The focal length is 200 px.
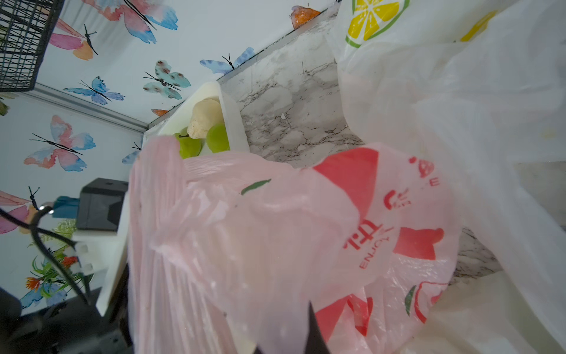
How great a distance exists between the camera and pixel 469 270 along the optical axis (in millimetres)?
196

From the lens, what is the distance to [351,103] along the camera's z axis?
23.6cm

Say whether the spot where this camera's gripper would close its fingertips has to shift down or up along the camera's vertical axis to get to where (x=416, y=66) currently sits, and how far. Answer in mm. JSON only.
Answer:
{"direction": "up", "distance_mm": 137}

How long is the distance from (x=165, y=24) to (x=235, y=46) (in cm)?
13.7

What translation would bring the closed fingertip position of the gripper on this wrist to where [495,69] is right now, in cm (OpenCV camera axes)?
(13.8, -11.6, 3.5)

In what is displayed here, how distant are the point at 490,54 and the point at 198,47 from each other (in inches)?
19.53

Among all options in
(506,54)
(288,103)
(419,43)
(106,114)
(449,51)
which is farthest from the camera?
(106,114)

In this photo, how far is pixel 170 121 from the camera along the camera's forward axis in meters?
0.446

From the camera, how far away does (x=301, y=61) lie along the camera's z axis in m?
0.362

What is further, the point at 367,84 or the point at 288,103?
the point at 288,103

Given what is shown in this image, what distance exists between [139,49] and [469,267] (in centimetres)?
66.9

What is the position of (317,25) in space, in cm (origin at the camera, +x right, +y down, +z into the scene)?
(6.0, -25.3, 35.7)

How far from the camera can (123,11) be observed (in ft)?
1.214

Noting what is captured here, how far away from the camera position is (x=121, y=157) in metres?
0.680

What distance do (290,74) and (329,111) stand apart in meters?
0.117

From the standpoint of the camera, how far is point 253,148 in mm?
388

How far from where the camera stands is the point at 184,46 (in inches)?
17.39

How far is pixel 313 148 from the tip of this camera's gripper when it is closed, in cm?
24.3

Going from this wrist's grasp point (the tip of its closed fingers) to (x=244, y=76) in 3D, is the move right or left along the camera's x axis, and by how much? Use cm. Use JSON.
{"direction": "left", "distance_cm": 9.1}

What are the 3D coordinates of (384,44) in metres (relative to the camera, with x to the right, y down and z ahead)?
(0.100, -0.123, 0.199)

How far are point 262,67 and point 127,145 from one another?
0.592 metres

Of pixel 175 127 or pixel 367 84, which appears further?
pixel 175 127

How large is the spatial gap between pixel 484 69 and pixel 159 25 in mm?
515

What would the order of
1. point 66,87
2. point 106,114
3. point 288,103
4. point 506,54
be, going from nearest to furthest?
point 506,54 → point 288,103 → point 66,87 → point 106,114

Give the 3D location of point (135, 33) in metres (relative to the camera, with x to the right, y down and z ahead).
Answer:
(-0.308, -0.275, 0.409)

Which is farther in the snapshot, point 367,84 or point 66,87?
point 66,87

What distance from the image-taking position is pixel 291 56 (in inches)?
14.85
